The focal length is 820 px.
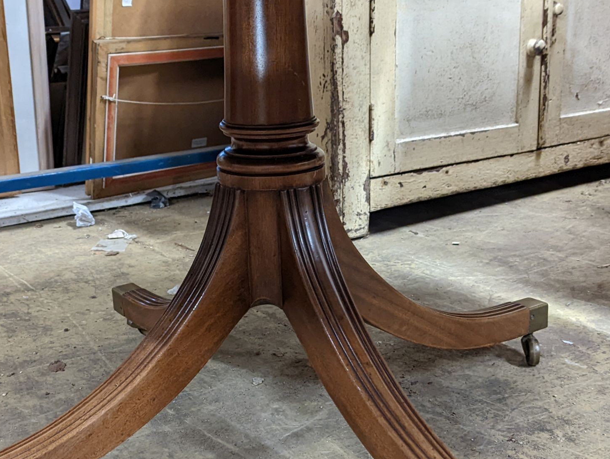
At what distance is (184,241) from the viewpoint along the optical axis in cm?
209

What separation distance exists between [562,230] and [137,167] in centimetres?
119

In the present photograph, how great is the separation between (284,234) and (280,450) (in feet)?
0.98

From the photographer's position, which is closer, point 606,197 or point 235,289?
point 235,289

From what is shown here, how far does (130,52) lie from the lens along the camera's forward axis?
252 cm

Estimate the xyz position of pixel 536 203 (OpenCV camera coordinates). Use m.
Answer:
(0.68, -0.07, 2.45)

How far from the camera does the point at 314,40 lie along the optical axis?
197cm

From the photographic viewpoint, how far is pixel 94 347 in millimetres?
1400

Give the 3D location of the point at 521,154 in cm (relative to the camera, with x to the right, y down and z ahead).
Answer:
(61, -21, 236)

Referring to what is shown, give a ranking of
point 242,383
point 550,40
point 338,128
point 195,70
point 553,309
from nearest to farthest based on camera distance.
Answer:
point 242,383 → point 553,309 → point 338,128 → point 550,40 → point 195,70

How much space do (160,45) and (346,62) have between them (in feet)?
2.83

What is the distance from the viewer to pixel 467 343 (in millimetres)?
1240

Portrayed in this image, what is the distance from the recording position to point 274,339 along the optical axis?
146 cm

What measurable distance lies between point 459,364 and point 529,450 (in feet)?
0.92

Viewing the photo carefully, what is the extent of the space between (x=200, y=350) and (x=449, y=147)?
53.4 inches

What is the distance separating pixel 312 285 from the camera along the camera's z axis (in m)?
0.97

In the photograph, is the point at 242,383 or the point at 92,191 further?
the point at 92,191

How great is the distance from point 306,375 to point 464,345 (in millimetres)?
255

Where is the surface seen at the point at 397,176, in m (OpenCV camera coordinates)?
(0.23, -0.13, 2.11)

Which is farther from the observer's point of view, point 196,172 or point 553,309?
point 196,172

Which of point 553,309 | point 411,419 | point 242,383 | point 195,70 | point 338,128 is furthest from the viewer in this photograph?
point 195,70

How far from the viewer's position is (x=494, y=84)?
2.25m

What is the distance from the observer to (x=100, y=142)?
2.52 meters
